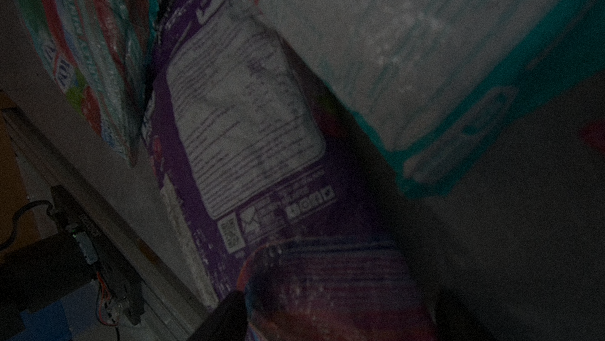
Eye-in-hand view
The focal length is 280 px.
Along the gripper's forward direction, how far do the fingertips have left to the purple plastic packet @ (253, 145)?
Roughly 1.8 cm.
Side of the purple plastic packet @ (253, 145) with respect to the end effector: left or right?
Left.
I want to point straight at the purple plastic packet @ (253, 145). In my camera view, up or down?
Up.
